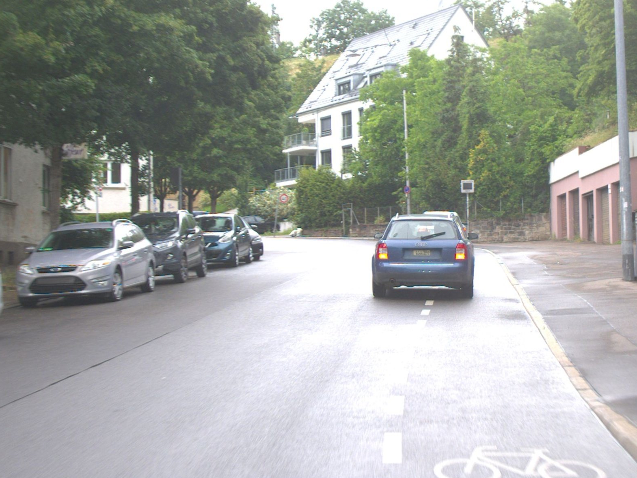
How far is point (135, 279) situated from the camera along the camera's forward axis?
25845 mm

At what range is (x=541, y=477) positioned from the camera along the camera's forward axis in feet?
26.8

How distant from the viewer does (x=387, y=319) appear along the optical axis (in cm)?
1960

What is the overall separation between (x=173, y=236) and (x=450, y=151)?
144ft

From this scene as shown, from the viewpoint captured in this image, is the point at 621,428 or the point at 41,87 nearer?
the point at 621,428

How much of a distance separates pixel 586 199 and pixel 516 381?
5300 centimetres

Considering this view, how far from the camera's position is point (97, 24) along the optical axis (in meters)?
26.2

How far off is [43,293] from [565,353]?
12.1 meters

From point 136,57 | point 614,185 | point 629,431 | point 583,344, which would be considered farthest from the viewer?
point 614,185

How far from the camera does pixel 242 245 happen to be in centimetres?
3876

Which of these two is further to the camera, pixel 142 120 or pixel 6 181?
pixel 6 181

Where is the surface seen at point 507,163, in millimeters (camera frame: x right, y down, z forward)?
(9505, -3742, 69921)

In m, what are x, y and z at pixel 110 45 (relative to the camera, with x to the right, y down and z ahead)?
(-4.38, -4.05, 29.22)

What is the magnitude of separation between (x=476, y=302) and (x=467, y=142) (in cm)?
5365

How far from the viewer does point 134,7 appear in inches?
1160

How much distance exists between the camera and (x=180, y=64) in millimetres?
34624

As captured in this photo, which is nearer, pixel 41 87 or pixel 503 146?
pixel 41 87

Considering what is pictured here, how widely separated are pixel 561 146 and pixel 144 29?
40997 millimetres

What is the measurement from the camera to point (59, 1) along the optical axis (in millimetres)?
24735

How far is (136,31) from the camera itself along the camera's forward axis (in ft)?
97.1

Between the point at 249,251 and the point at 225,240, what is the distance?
0.99 meters

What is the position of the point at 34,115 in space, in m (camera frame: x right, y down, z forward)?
(-5.82, -2.51, 28.50)

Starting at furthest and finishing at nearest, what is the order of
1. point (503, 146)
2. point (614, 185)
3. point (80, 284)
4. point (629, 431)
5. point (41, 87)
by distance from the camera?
point (503, 146) → point (614, 185) → point (41, 87) → point (80, 284) → point (629, 431)
